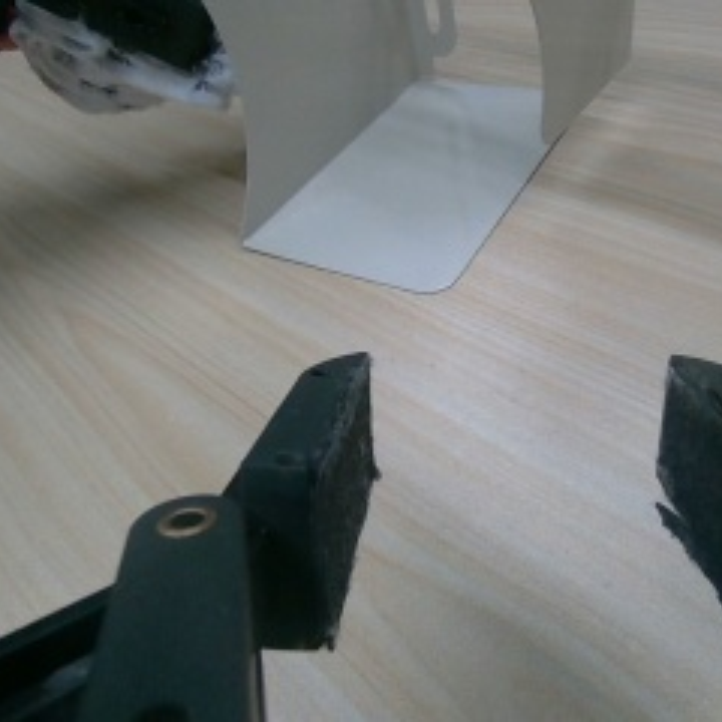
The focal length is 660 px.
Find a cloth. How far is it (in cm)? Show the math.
Pixel: (112, 82)
Edges: (21, 49), (230, 94)
Size in pixels = √((230 − 21)² + (94 − 49)²) = 214 px
Real size ≈ 7.8 cm
Distance = focal length × real size ÷ size in pixels = 660 × 7.8 ÷ 214 = 24.1 cm
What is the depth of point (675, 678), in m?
0.126
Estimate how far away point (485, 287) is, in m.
0.209
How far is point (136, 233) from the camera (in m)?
0.258
